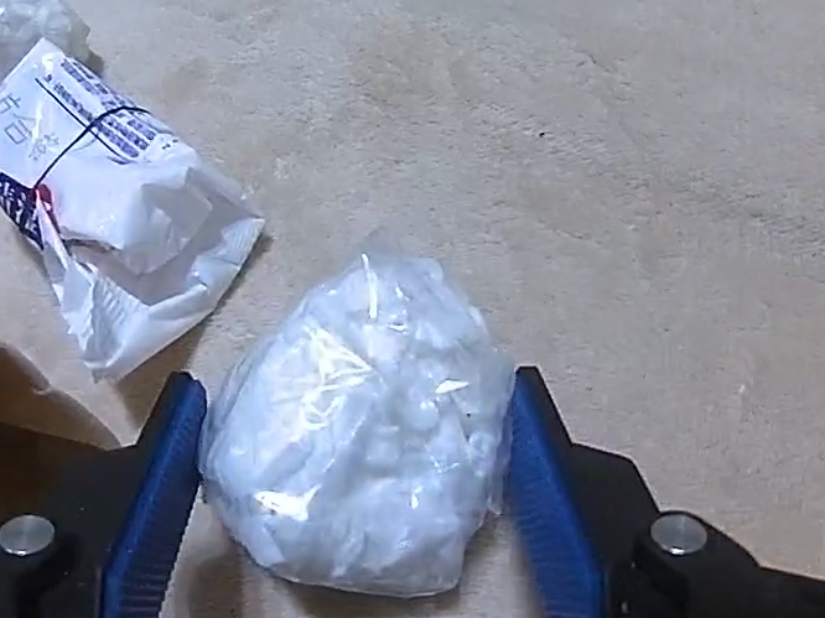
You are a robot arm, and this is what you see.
1. Give the depth of the white printed wrapper relative to the camera.
Approximately 145 mm.
2. gripper aperture needed for the white plastic bag seen at x=358, y=431?
Approximately 44 mm.
3. Compute the norm of the vector from the white printed wrapper seen at x=145, y=235 to the white plastic bag seen at x=358, y=431.
Approximately 65 mm.
4. What's the distance from my viewpoint to the white plastic bag seen at x=358, y=431?
Approximately 101 mm.
